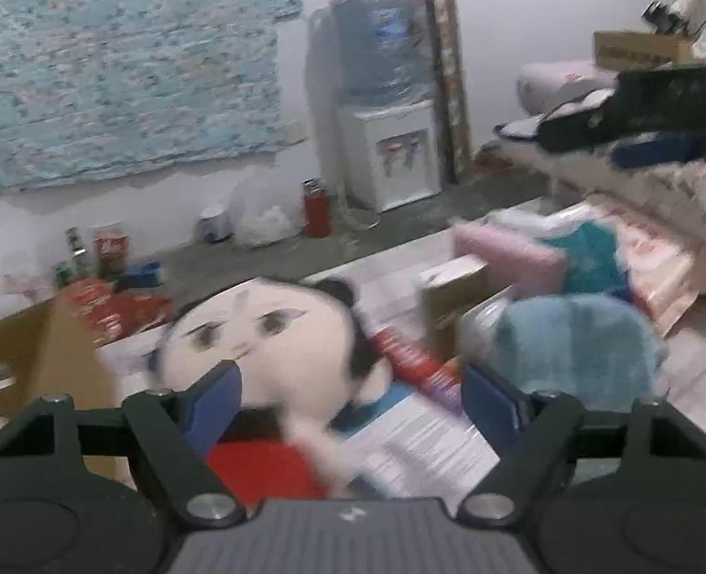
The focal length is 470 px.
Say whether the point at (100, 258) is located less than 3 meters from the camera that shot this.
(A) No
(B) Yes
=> B
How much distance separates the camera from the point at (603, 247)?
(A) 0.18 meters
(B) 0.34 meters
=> B
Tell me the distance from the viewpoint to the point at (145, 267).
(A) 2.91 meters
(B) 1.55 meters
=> B
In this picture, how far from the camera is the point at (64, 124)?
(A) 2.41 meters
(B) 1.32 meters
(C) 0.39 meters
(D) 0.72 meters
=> B
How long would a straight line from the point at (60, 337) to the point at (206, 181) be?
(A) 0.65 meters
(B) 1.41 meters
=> B
